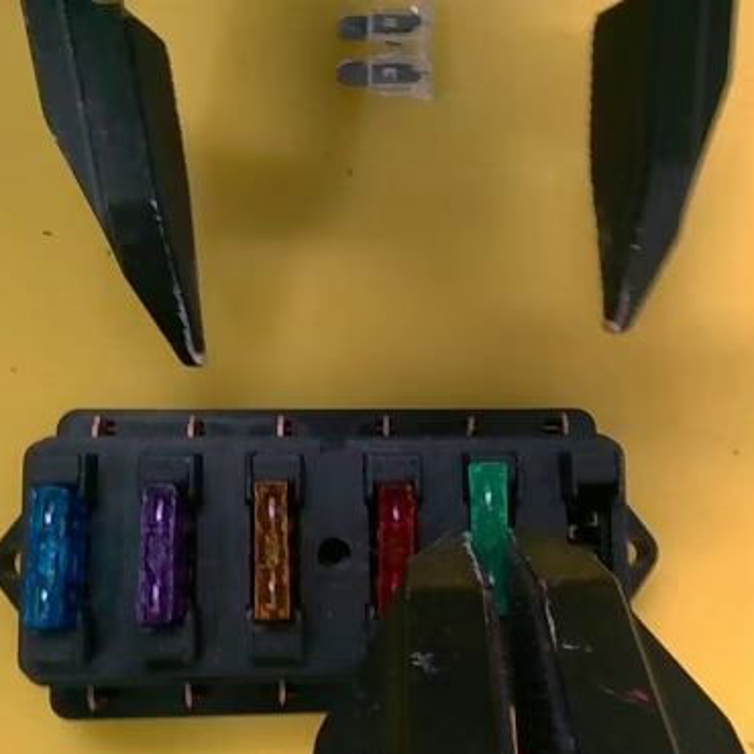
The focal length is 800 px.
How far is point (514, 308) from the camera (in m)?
0.152
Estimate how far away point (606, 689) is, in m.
0.065
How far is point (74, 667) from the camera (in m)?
0.117
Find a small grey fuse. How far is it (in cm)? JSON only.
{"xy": [384, 51], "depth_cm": 15.4}
